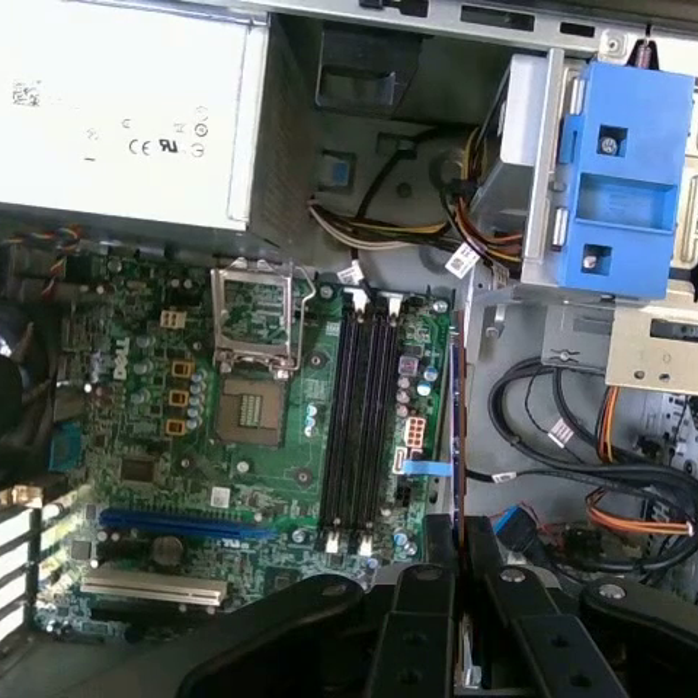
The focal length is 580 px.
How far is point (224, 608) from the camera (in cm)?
37.2
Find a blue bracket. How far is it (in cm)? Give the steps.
Pixel: (624, 175)
Edges: (602, 292), (632, 67)
Size in the image = √((632 − 602)² + (292 − 67)²) = 227 px
True size ≈ 8.2 cm
Depth = focal length × true size ÷ size in the image = 580 × 8.2 ÷ 227 = 21.0 cm
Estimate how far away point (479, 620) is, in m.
0.119
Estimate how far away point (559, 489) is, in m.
0.385
